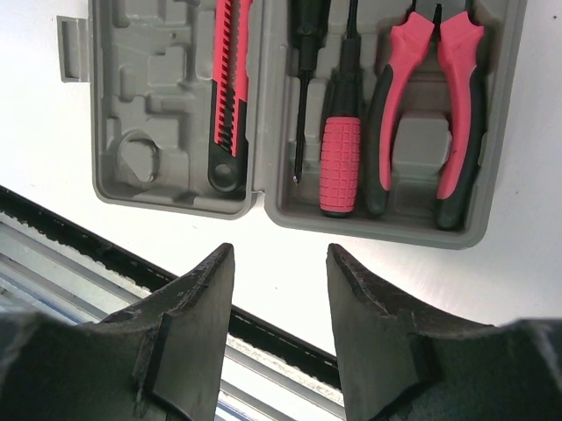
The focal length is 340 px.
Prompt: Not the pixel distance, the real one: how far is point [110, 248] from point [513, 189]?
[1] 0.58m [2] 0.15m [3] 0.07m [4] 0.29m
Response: 4

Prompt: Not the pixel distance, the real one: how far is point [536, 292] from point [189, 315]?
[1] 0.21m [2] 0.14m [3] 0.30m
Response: 1

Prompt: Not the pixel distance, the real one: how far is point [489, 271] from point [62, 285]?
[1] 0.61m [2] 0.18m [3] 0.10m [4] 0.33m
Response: 4

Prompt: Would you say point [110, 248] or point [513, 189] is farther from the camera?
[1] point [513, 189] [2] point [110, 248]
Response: 2

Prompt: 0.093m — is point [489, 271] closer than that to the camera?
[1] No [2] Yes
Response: 1

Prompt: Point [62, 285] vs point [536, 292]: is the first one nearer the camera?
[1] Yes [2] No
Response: 2

